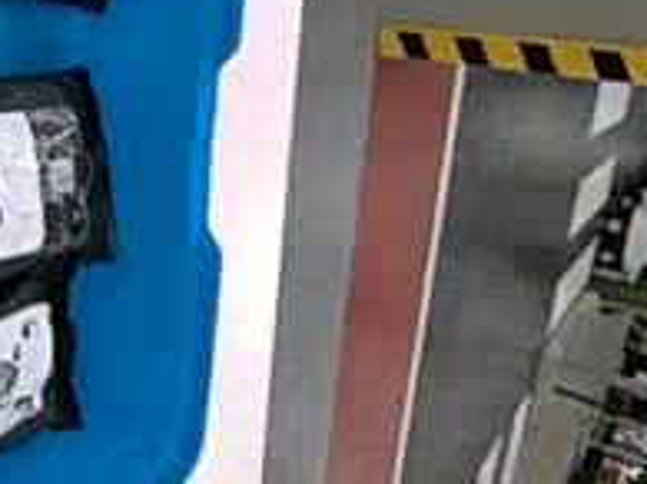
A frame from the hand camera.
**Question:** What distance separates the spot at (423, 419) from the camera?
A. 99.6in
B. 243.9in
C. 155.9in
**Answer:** C.

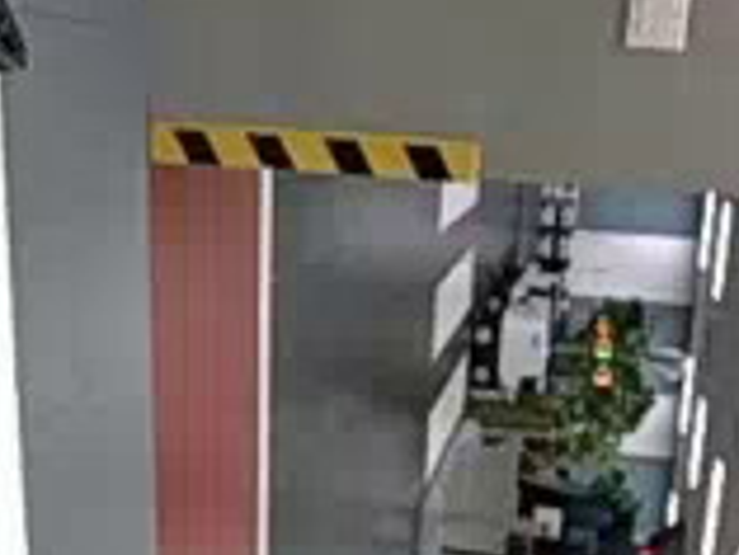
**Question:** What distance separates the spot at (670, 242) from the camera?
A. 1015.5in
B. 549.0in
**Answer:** B.

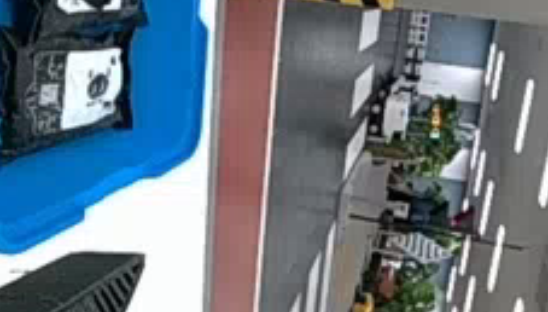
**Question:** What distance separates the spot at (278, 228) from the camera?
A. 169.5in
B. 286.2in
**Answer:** A.

